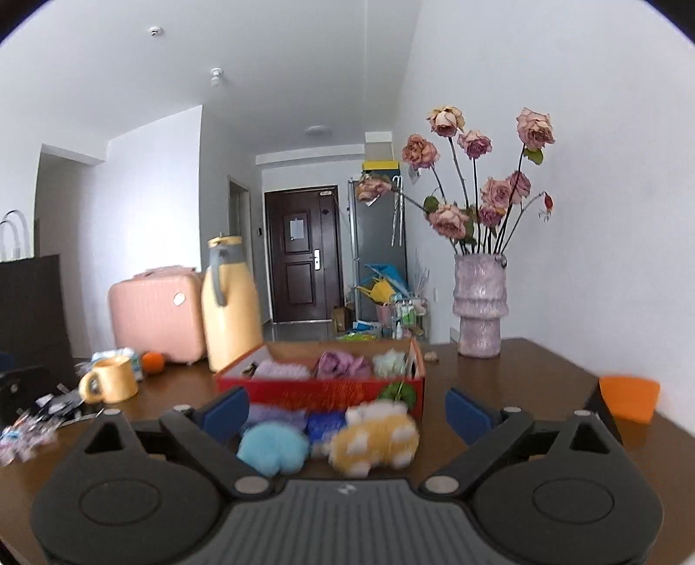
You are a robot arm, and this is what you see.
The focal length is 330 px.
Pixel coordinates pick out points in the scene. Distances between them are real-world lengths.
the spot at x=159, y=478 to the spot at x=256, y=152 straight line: 5.0 m.
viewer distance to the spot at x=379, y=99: 2.8 m.
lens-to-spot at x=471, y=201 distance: 1.3 m.
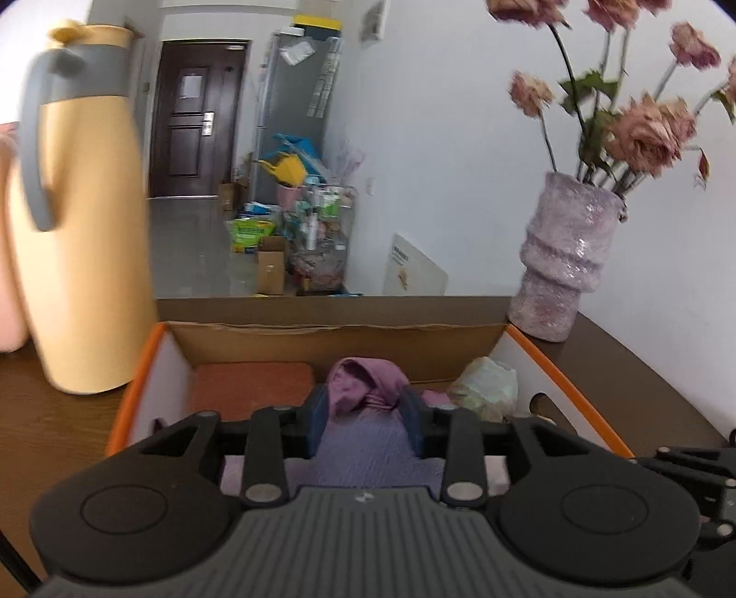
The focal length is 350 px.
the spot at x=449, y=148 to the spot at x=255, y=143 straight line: 2.0 m.
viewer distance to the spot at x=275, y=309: 0.4 m.
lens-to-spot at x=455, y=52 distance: 1.0 m.
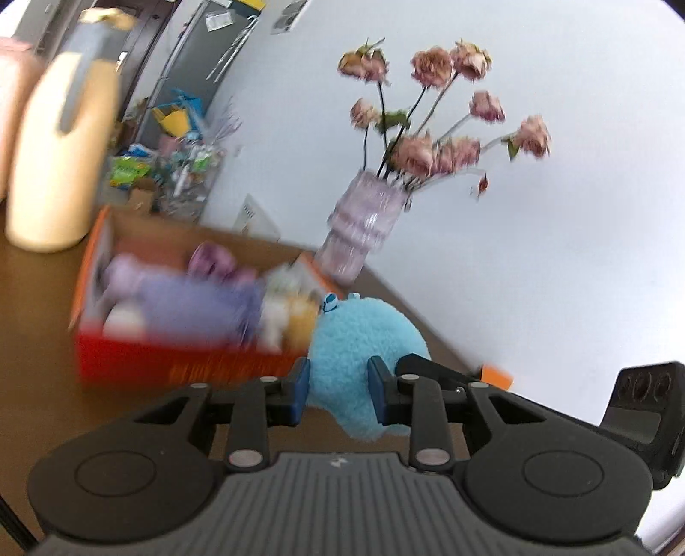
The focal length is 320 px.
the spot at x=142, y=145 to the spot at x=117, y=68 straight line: 2.7 m.
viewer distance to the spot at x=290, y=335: 0.4 m.
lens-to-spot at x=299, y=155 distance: 1.3 m.
